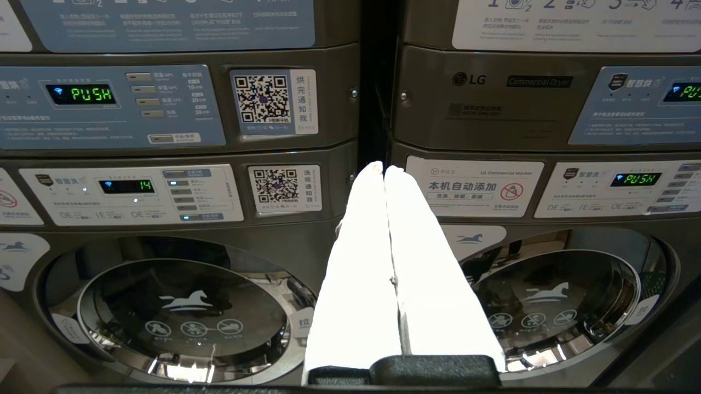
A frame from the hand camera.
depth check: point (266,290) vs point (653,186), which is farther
Point (266,290)

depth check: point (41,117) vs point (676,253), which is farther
Point (676,253)

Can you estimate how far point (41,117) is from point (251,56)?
0.268 metres

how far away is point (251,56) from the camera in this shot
0.399 metres

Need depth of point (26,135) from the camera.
0.446 metres

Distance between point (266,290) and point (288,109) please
0.372 metres

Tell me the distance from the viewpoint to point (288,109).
0.446 metres

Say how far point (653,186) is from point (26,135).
0.862 metres

